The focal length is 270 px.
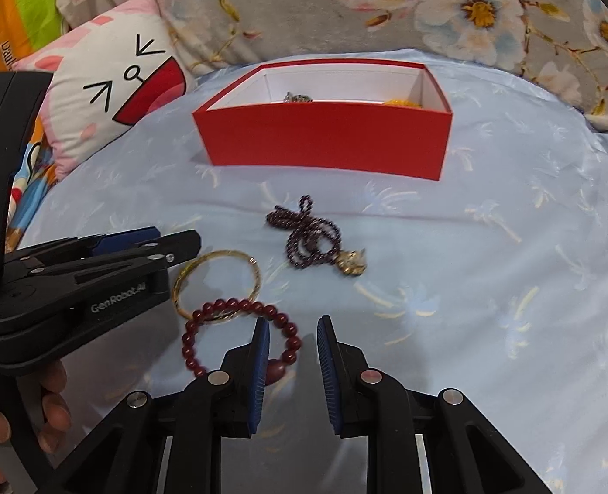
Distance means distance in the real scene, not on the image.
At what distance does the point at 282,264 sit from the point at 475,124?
0.308 meters

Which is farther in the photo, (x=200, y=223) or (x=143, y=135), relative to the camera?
(x=143, y=135)

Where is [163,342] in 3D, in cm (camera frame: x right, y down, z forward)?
(-9.0, 6.0, 14.9)

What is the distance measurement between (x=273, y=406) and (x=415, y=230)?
145 millimetres

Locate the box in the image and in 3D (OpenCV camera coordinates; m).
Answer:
(325, 137), at (0.019, -0.091, 0.212)

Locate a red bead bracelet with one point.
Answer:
[242, 307]

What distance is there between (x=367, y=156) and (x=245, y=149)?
0.376ft

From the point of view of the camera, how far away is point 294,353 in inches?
5.31

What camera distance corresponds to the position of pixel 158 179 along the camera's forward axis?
10.84 inches

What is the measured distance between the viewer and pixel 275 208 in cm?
20.2

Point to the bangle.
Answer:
(215, 254)

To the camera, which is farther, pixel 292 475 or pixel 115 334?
pixel 115 334

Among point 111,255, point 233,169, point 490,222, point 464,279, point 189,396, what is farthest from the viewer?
point 233,169

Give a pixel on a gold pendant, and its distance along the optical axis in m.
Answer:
(352, 262), 0.165 m

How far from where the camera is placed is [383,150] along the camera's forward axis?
208 mm

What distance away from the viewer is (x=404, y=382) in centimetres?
11.9

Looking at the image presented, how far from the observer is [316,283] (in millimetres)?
165

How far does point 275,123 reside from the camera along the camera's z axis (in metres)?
0.213

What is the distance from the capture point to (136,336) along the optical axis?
0.500ft

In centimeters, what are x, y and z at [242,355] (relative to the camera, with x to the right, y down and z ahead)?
(-2.2, 3.9, 8.9)

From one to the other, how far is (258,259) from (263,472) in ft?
0.436
